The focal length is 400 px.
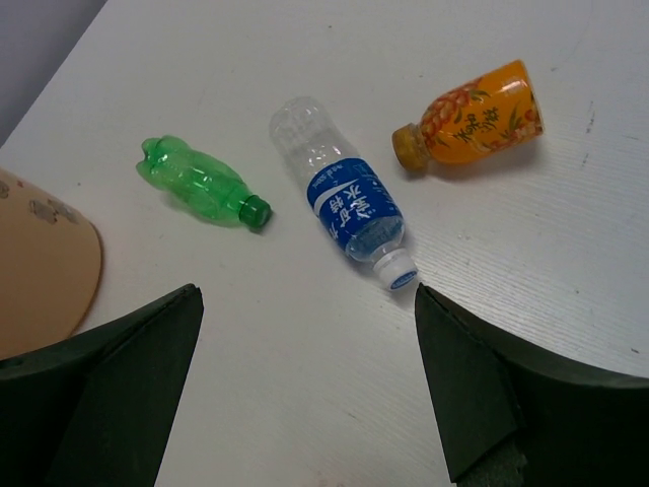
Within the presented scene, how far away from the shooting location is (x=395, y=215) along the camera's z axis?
325 millimetres

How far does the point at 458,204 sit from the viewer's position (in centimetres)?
35.5

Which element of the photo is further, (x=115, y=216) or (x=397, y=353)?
(x=115, y=216)

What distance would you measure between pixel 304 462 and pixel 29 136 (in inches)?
27.29

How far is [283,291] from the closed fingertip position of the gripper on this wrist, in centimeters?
24.3

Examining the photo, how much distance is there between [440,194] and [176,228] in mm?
300

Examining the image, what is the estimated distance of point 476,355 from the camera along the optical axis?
0.294ft

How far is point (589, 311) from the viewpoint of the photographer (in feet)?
0.953

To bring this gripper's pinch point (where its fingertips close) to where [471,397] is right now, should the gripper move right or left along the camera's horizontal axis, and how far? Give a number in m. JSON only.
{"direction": "right", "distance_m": 0.041}

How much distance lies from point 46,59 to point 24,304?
55.8cm

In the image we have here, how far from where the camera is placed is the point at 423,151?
352mm

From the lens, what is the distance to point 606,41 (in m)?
0.357

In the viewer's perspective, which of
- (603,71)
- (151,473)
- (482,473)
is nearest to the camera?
(482,473)

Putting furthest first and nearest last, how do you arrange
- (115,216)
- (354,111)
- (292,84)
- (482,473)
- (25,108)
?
1. (25,108)
2. (115,216)
3. (292,84)
4. (354,111)
5. (482,473)

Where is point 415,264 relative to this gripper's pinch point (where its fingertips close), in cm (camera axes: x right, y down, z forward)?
(8.6, -0.4, 20.1)

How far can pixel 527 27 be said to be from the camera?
1.283 feet

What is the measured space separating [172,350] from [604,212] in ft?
1.092

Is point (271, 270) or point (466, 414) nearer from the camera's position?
point (466, 414)

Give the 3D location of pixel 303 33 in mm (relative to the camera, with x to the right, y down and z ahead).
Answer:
(-27, -276, 506)

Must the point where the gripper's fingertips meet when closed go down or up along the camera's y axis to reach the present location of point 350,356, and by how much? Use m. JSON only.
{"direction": "down", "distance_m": 0.076}

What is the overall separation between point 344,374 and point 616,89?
0.340 m

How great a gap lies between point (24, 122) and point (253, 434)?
0.689 metres

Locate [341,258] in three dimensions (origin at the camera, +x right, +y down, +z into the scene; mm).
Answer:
(16, 8, 378)

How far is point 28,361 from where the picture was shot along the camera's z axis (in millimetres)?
78

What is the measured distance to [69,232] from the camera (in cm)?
45.5

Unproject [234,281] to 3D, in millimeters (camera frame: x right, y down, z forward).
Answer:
(-93, 33, 412)

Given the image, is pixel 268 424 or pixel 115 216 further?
pixel 115 216
